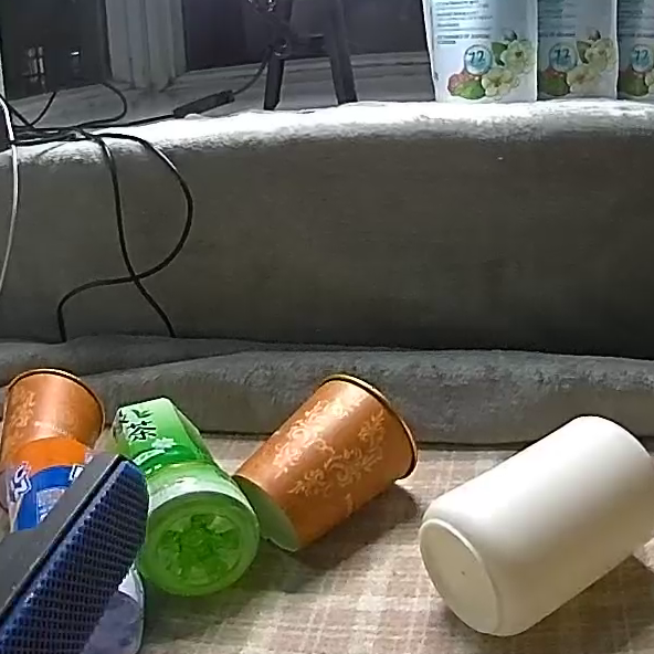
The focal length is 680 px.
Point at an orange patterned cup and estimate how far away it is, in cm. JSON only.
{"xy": [343, 447], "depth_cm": 34.0}
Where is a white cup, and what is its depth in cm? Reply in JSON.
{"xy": [515, 541], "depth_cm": 25.3}
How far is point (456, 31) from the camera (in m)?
0.507
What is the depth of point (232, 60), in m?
1.223
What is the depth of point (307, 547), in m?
0.341
